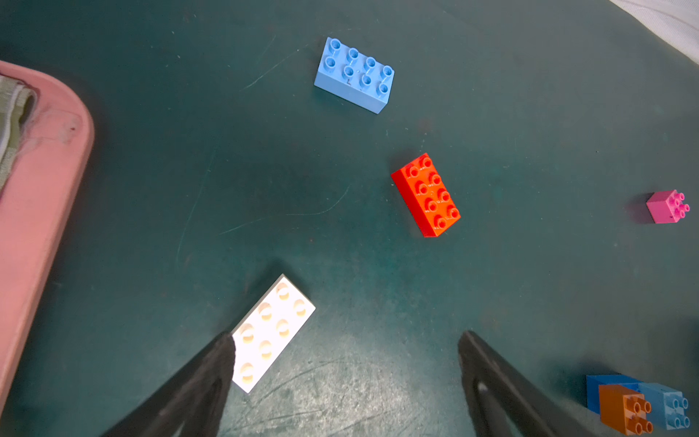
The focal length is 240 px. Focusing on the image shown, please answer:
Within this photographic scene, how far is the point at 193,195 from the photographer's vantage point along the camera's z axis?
17.3 centimetres

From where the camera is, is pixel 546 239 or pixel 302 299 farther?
pixel 546 239

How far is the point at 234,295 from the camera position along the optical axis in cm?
17.3

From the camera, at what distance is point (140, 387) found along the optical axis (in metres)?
0.152

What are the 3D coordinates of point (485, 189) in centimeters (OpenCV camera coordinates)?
(14.2, -2.3, 25.1)

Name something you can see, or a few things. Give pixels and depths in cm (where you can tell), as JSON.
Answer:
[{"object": "long red brick", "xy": [425, 194], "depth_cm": 20.7}, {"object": "small pink brick", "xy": [667, 206]}, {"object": "long blue brick", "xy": [353, 75], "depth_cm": 19.9}, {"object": "pink tray", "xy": [37, 189]}, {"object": "orange block", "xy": [623, 409], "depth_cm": 22.1}, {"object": "white brick", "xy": [272, 332], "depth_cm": 16.0}]

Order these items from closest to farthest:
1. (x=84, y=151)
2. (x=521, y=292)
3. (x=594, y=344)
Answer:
(x=84, y=151) < (x=521, y=292) < (x=594, y=344)

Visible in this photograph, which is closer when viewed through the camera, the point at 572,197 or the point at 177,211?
the point at 177,211

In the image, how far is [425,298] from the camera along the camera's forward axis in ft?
0.710

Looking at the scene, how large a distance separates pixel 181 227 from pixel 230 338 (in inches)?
4.29

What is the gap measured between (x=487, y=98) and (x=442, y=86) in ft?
0.191

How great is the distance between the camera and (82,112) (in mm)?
151

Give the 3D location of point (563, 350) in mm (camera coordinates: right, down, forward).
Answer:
(228, 135, 257)

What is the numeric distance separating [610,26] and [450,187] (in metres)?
0.387

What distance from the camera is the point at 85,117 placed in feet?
0.494

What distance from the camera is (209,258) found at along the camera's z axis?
0.562 feet

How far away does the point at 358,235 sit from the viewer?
20.5 cm

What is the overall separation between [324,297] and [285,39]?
203 millimetres
